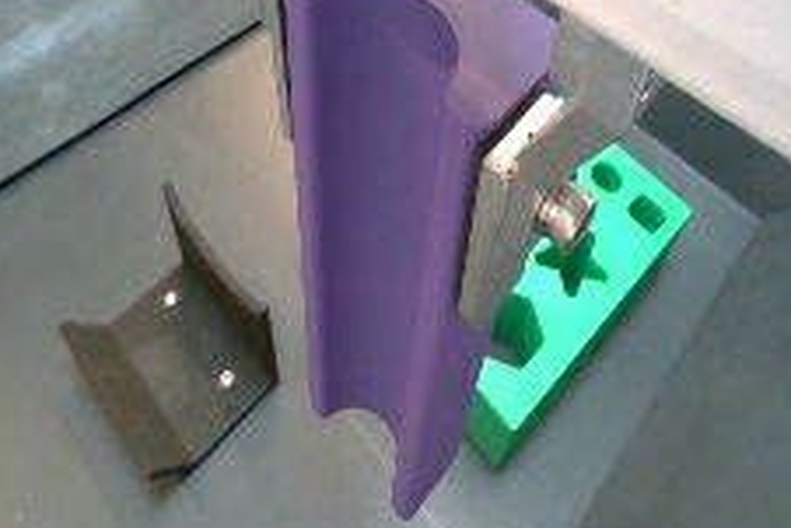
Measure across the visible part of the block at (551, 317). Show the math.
Physical span: about 23.4 cm
Edge pixels: (472, 437), (649, 173)
Apparent span = sqrt((649 - 472)^2 + (437 - 173)^2) = 318 px
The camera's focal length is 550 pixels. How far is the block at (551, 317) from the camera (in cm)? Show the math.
Depth = focal length * physical span / apparent span = 550 * 23.4 / 318 = 40.5 cm
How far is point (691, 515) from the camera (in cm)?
32.4
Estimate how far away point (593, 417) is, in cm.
41.3
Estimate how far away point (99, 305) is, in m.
0.44
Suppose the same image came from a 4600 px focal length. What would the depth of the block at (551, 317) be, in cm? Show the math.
Depth = focal length * physical span / apparent span = 4600 * 23.4 / 318 = 338.5 cm
